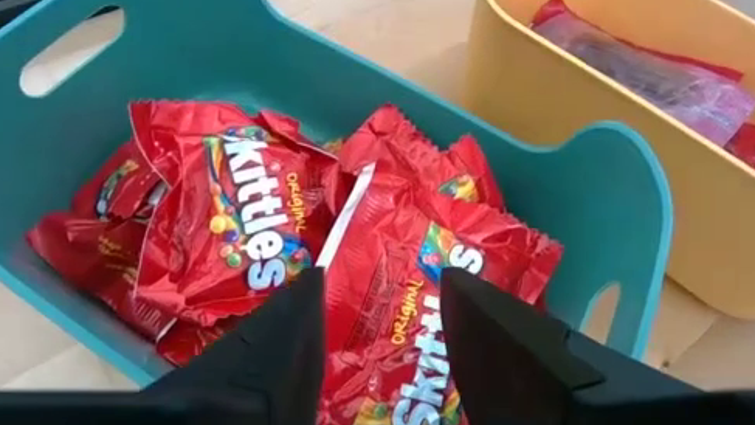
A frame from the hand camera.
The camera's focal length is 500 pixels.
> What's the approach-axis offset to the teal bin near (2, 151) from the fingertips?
About 6.2 centimetres.
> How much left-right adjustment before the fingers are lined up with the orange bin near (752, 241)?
13.5 centimetres to the right.
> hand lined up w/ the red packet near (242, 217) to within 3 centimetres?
No.
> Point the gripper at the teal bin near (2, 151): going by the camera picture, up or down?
Up.
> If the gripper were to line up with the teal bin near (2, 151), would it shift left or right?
Left.
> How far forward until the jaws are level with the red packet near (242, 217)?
About 4.4 centimetres.
